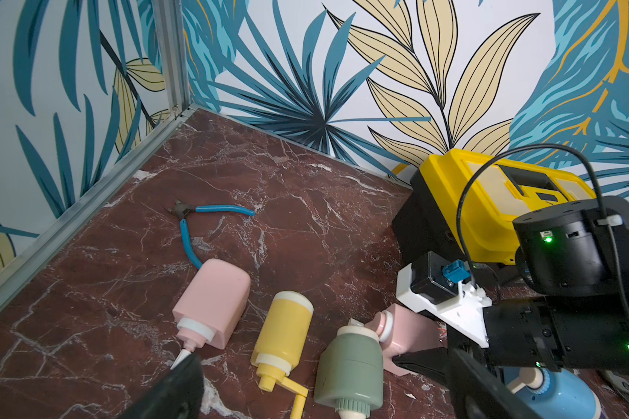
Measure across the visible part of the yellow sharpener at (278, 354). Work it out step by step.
Real size ≈ 4.8 cm
Edge pixels: (252, 353), (300, 356)
Size in pixels = √((300 - 252)² + (356 - 353)²) = 48 px
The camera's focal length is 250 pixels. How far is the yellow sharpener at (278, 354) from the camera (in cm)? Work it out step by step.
Depth = focal length × real size / size in pixels = 250 × 4.8 / 48 = 25.0 cm
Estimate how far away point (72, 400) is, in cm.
23.4
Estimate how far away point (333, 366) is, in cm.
26.1
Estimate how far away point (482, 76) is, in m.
0.461
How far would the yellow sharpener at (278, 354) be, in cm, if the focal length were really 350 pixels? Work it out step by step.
Depth = focal length × real size / size in pixels = 350 × 4.8 / 48 = 35.0 cm
